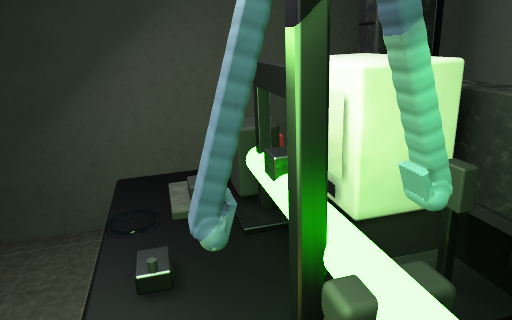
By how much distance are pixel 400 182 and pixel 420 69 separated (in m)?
0.973

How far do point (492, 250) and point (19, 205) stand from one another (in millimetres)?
2915

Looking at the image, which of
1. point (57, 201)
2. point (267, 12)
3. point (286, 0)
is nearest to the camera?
point (267, 12)

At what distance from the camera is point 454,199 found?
2.553 feet

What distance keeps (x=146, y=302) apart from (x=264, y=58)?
2303 mm

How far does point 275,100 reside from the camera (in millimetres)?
2999

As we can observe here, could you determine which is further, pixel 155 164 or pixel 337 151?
pixel 155 164

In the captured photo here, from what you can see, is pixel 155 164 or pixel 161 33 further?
pixel 155 164

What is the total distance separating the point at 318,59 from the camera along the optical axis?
0.600 metres

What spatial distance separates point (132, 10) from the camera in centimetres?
255.4

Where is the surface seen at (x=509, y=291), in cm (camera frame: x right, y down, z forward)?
(58.8, 30.5, 87.2)

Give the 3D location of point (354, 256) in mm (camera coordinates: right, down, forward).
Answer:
(168, 165, 642)

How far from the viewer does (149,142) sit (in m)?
2.839

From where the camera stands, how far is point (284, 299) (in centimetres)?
88.0

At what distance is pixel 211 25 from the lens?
8.898 feet

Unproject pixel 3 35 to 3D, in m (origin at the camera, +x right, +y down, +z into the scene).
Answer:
(-1.617, -0.797, 2.407)

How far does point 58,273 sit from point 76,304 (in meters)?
0.398

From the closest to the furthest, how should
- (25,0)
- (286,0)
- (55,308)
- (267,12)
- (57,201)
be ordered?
(267,12) → (286,0) → (55,308) → (25,0) → (57,201)

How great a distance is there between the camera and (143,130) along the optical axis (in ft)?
9.194

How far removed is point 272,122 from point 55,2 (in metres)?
1.959

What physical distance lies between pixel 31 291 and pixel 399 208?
2140 mm

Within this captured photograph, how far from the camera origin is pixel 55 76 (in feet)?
8.366

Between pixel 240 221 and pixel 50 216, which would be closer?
pixel 240 221
